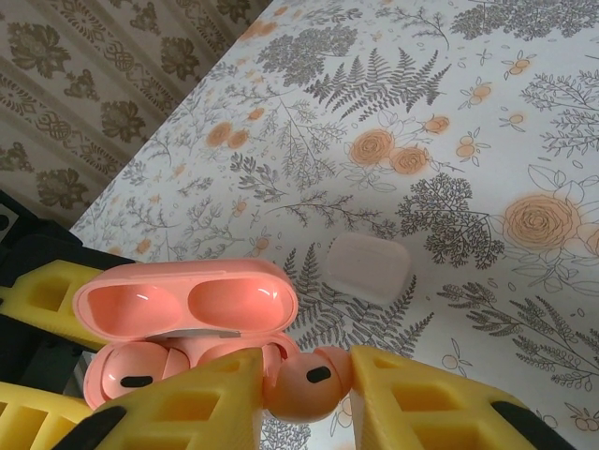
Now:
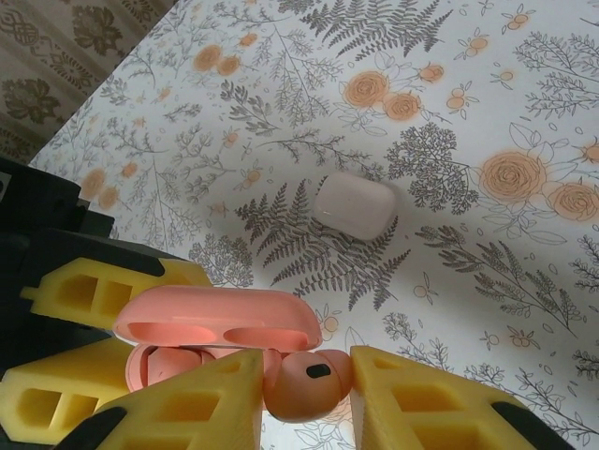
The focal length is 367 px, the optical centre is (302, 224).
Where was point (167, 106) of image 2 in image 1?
[180, 182]
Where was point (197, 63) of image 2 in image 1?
[209, 140]
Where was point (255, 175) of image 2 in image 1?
[264, 243]
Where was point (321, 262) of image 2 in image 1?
[335, 333]
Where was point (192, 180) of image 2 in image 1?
[202, 252]
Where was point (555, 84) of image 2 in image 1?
[571, 121]
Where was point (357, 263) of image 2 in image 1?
[374, 332]
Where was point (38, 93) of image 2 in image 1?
[68, 181]
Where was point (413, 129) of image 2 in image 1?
[423, 182]
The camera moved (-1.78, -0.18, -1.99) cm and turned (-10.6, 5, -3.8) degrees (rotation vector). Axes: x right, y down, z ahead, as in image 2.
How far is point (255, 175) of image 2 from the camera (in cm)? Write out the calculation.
Same point in image 1: (264, 243)
Lens distortion: small
With the camera's turn undone = (264, 243) rotated by (10.6, -5, 3.8) degrees = (232, 171)
Disparity in x = 232 - 255 = -23 px
Pixels from centre = 232 - 302 = -70 px
Depth = (focal length * move right - pixels from centre * move ahead) / disparity = (367 * (-1.78) - (-70) * (-1.99)) / (-23) = (-653.26 - 139.3) / (-23) = -792.56 / (-23) = 34.5 cm
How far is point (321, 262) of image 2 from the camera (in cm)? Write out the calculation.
Same point in image 1: (335, 333)
Lens distortion: small
With the camera's turn undone = (335, 333) rotated by (10.6, -5, 3.8) degrees = (297, 263)
Disparity in x = 297 - 321 = -24 px
Pixels from centre = 297 - 302 = -5 px
Depth = (focal length * move right - pixels from centre * move ahead) / disparity = (367 * (-1.78) - (-5) * (-1.99)) / (-24) = (-653.26 - 9.95) / (-24) = -663.21 / (-24) = 27.6 cm
